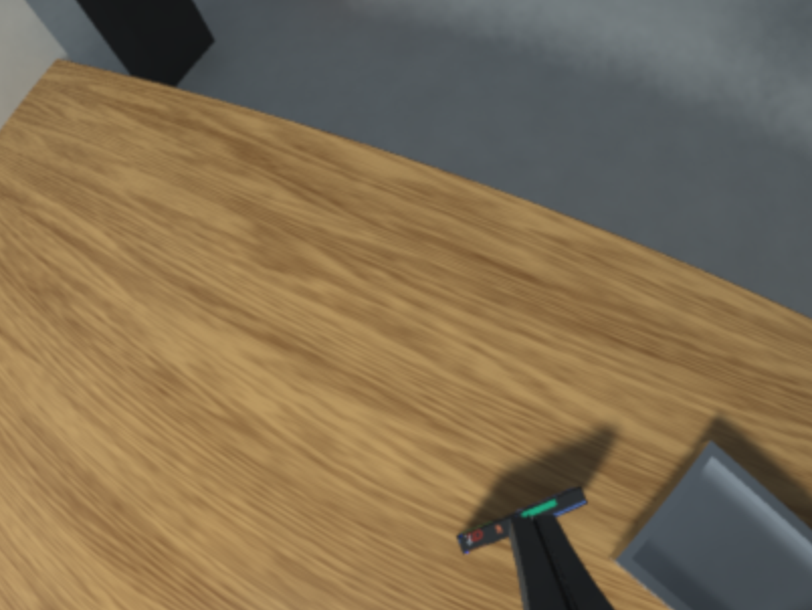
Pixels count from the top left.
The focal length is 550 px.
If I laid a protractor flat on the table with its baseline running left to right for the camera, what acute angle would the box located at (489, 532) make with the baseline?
19 degrees

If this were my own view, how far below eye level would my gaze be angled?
67 degrees

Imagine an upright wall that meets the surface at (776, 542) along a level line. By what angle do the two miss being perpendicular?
1 degree

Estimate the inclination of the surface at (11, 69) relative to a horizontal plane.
90 degrees

